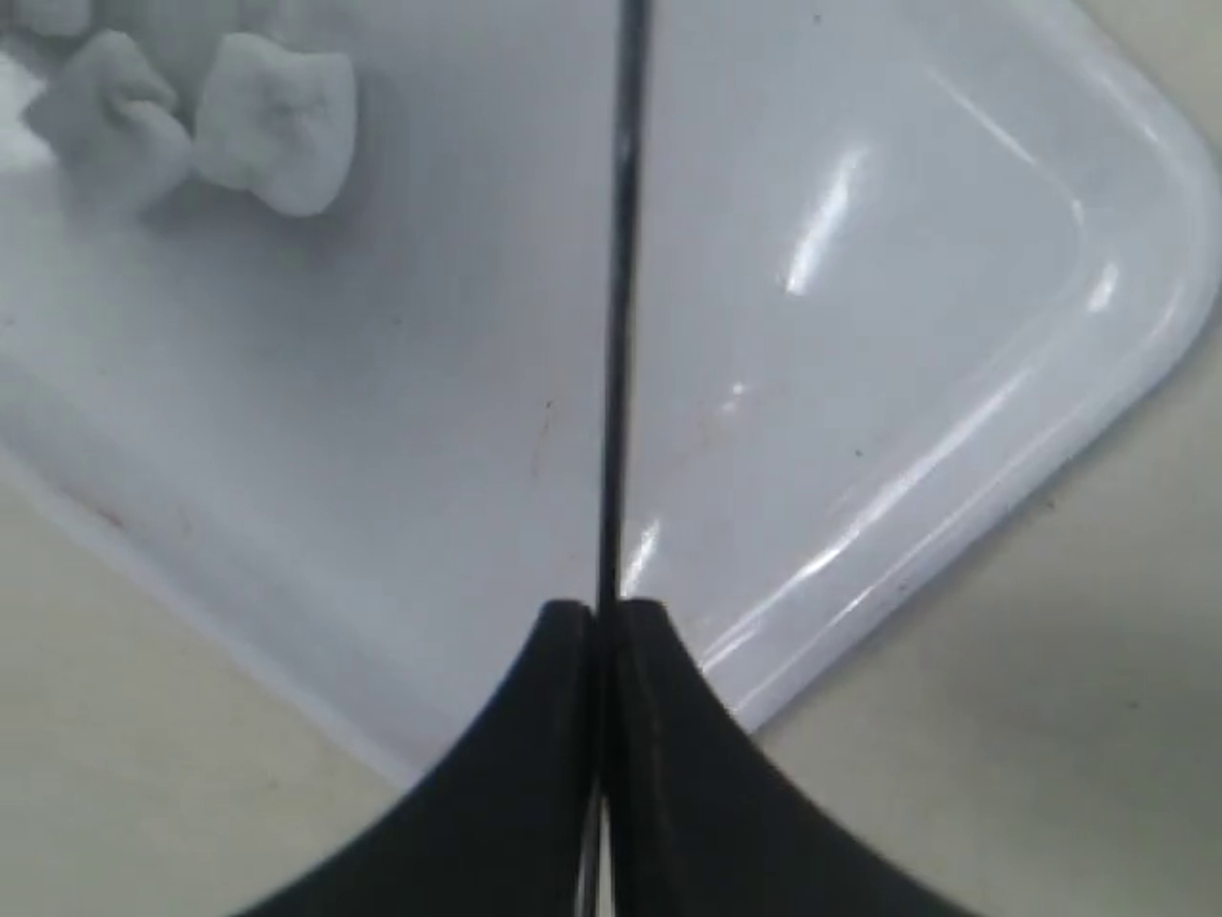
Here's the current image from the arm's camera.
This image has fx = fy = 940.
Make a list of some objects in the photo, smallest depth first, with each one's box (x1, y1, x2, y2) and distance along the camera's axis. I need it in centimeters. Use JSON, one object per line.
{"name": "white crumpled piece", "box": [195, 32, 357, 218], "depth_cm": 15.5}
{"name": "white plastic tray", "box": [0, 0, 1222, 781], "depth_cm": 16.8}
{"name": "white crumpled piece", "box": [25, 32, 191, 216], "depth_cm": 17.5}

